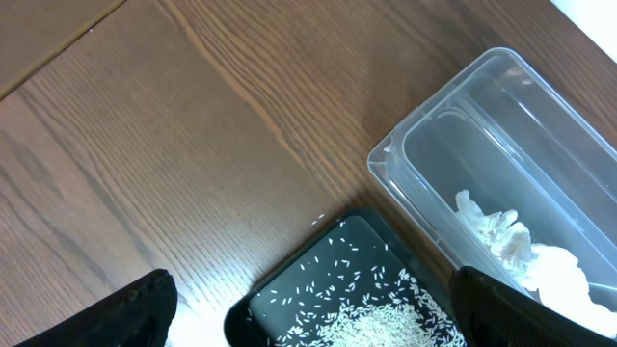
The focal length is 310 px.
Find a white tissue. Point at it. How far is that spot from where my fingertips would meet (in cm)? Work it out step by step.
Where the fingertips would meet: pixel (307, 285), depth: about 9.5 cm
White tissue: pixel (541, 265), depth: about 29.7 cm
Ahead = object depth - fingertip depth = 29.7 - 9.5 = 20.2 cm
Right of the fingertips: about 22.3 cm
Down from the fingertips: about 5.4 cm
Straight-line distance = sqrt(ahead^2 + right^2 + down^2) = sqrt(20.2^2 + 22.3^2 + 5.4^2) = 30.6 cm
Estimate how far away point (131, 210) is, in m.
0.351
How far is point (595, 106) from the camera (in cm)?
35.9
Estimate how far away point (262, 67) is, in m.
0.369
